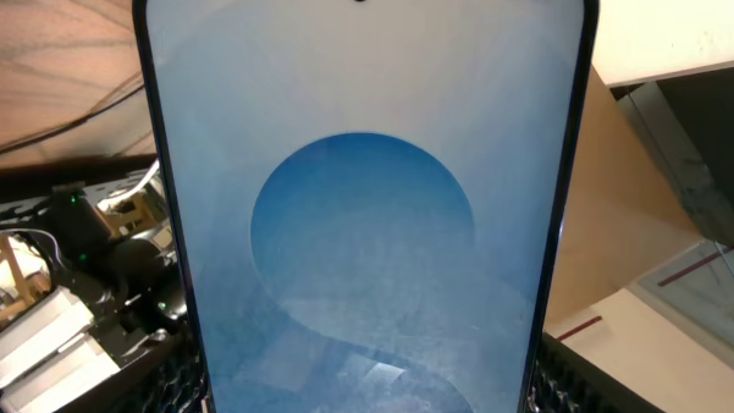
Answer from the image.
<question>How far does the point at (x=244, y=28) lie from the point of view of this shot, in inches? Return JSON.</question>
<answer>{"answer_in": 2.6}</answer>
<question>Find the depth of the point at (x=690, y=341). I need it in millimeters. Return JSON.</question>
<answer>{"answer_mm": 2200}</answer>
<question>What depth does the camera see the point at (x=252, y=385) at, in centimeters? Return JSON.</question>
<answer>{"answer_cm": 9.1}</answer>
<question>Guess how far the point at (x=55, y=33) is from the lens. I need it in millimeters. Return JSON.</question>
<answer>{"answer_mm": 258}</answer>
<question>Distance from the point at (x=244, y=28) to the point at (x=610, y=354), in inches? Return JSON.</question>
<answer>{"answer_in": 116.9}</answer>
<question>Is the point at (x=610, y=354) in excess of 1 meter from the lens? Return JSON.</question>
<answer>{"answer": true}</answer>
